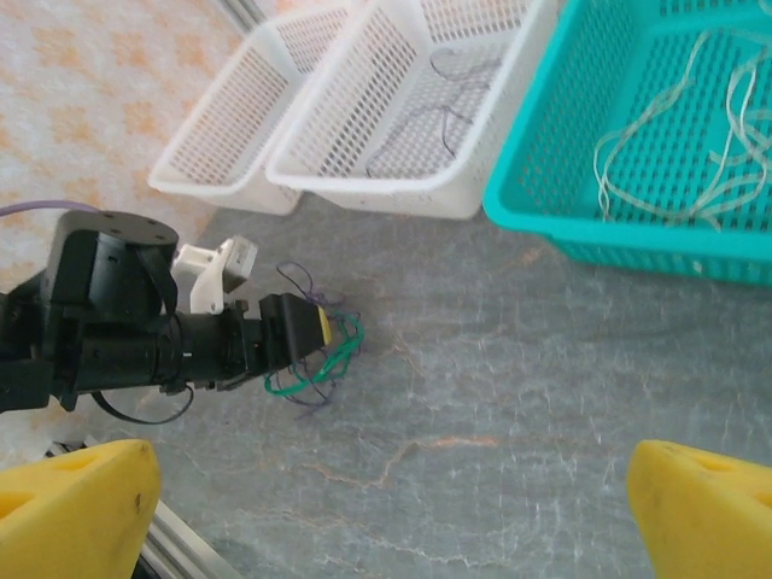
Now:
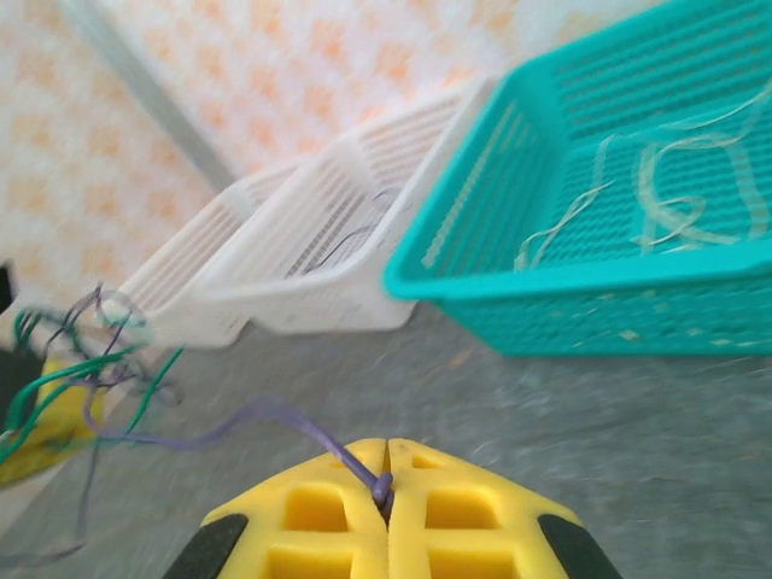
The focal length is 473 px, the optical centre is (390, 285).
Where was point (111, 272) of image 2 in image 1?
[154, 131]
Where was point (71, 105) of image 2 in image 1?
out of view
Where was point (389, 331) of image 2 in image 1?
[458, 220]
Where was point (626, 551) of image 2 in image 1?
[665, 427]
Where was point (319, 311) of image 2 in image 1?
[396, 202]
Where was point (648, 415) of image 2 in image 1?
[696, 328]
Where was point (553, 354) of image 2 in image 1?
[620, 266]
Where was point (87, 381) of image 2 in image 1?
moved
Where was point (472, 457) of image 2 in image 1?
[544, 345]
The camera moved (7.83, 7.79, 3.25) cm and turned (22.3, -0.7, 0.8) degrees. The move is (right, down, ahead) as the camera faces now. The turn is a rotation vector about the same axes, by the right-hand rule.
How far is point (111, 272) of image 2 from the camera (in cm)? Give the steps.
In image 1: (154, 131)
Lens distortion: small
Without the rotation = (154, 131) rotated by (-22.3, 0.7, -0.8) degrees = (171, 324)
Parallax in x = 171 − 111 = 60 px
Pixels from centre = 171 − 390 = -219 px
Depth = (focal length × move right − pixels from centre × move ahead) ÷ parallax = (473 × 7.83 − (-219) × 3.25) ÷ 60 = (3703.59 − (-711.75)) ÷ 60 = 4415.34 ÷ 60 = 73.6 cm
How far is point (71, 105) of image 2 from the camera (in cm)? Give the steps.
In image 1: out of view, so can't triangulate
Estimated depth ≈ 70.8 cm
